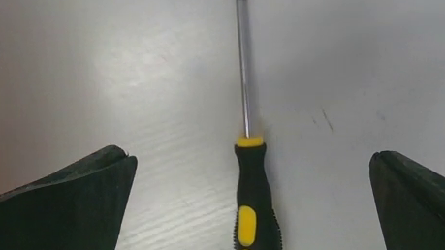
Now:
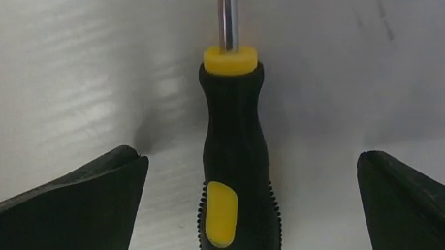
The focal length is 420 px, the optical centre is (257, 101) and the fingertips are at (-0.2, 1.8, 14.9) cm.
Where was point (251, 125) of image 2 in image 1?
[261, 173]
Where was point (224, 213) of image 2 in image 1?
[248, 224]
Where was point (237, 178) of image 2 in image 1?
[255, 202]
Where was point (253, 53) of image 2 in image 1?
[261, 138]
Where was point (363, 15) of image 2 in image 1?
[315, 116]
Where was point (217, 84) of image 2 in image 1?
[243, 150]
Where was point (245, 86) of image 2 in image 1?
[258, 151]
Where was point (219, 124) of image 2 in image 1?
[244, 173]
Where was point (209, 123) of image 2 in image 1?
[239, 173]
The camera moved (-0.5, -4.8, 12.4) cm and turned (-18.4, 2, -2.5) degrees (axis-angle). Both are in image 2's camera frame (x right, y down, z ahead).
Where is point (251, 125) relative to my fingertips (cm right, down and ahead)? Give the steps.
Match in image 1: (261, 173)
Lens distortion: small
Without the rotation = (261, 173) rotated by (18.4, -2, 2.5) degrees = (246, 37)
Parallax in y = 37 − 125 = -88 px
Pixels from centre = 37 − 101 = -64 px
Depth = (focal length × move down − pixels from centre × move ahead) ÷ parallax = (420 × (-4.8) − (-64) × 12.4) ÷ (-88) = (-2016 − (-793.6)) ÷ (-88) = -1222.4 ÷ (-88) = 13.9 cm
Right of the camera = (x − centre x) × depth ÷ focal length = (251 − 257) × 13.9 ÷ 420 = -0.2 cm
Down from the camera = (y − centre y) × depth ÷ focal length = (125 − 101) × 13.9 ÷ 420 = 0.8 cm
From the fingertips = (right, down, depth) − fingertips = (-0.2, 0.8, 13.9) − (-0.2, 1.8, 14.9) = (0.0, -1.0, -1.0) cm
Would the fingertips close on that exact spot? maybe
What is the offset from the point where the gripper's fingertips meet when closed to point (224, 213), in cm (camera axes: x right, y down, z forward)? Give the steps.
Match in image 1: (248, 224)
Lens distortion: small
Without the rotation = (248, 224) rotated by (18.4, -2, 2.5) degrees = (232, 85)
Parallax in y = 85 − 213 = -128 px
Pixels from centre = 85 − 101 = -16 px
Depth = (focal length × move down − pixels from centre × move ahead) ÷ parallax = (420 × (-4.8) − (-16) × 12.4) ÷ (-128) = (-2016 − (-198.4)) ÷ (-128) = -1817.6 ÷ (-128) = 14.2 cm
Right of the camera = (x − centre x) × depth ÷ focal length = (224 − 257) × 14.2 ÷ 420 = -1.1 cm
Down from the camera = (y − centre y) × depth ÷ focal length = (213 − 101) × 14.2 ÷ 420 = 3.8 cm
From the fingertips = (right, down, depth) − fingertips = (-1.1, 3.8, 14.2) − (-0.2, 1.8, 14.9) = (-0.9, 2.0, -0.7) cm
Would the fingertips close on that exact spot? yes
